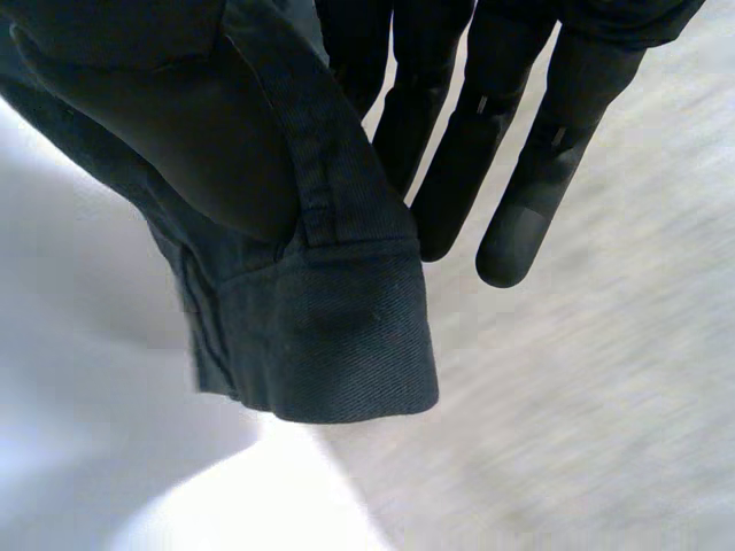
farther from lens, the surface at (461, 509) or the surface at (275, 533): The surface at (461, 509)
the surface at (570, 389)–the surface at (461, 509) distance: 0.183 m
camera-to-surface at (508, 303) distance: 0.518 m
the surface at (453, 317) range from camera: 0.537 m
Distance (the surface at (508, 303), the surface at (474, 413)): 0.132 m
